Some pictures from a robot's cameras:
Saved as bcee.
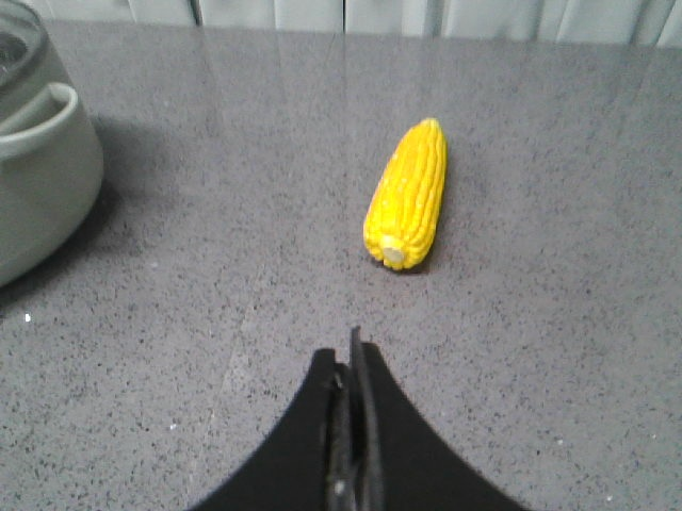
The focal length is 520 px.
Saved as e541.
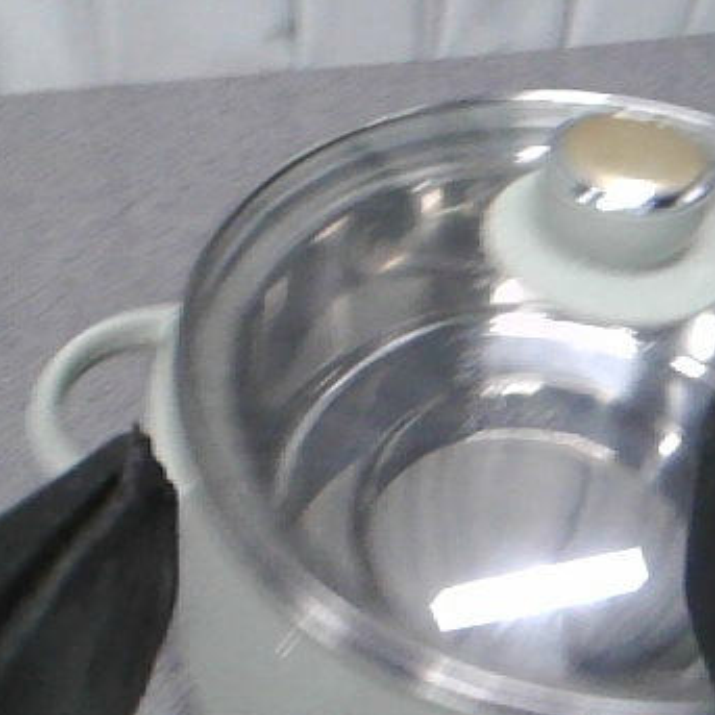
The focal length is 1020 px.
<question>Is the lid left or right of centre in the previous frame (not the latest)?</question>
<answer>Left</answer>
